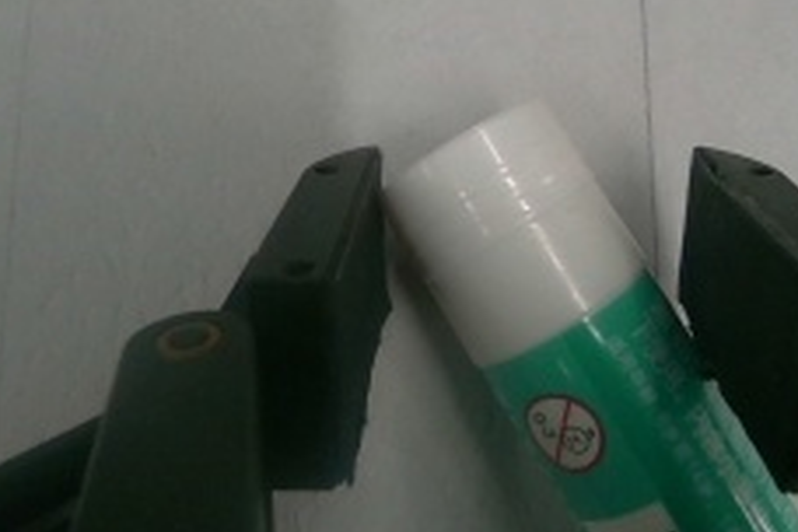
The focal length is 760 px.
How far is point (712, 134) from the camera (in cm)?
11.8
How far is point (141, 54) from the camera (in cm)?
10.7
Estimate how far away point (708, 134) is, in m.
0.118
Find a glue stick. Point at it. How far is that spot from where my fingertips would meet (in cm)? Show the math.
Where the fingertips would meet: pixel (528, 211), depth ≈ 11.2 cm
Glue stick: pixel (565, 320), depth ≈ 7.7 cm
Ahead = object depth − fingertip depth = 7.7 − 11.2 = -3.5 cm
Right of the fingertips ≈ 0.1 cm
Down from the fingertips ≈ 0.9 cm
Distance = √(ahead² + right² + down²) = √((-3.5)² + 0.1² + 0.9²) = 3.6 cm
